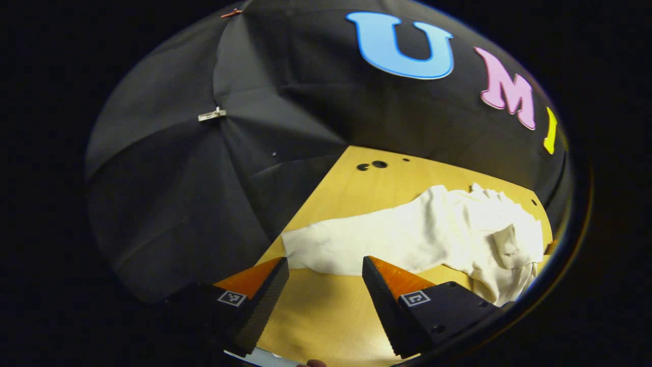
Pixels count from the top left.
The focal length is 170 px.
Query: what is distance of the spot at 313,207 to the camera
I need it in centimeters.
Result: Estimated at 36.9 centimeters.
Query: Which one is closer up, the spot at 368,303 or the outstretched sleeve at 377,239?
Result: The spot at 368,303 is closer.
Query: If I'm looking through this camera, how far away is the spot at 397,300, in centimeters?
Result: About 7.0 centimeters from the camera.
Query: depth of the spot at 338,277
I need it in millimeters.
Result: The spot at 338,277 sits about 213 millimeters away.
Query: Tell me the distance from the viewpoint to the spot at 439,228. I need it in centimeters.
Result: It's about 25.5 centimeters away.
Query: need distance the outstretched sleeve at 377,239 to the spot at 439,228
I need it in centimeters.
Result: Around 13.3 centimeters, point to point.
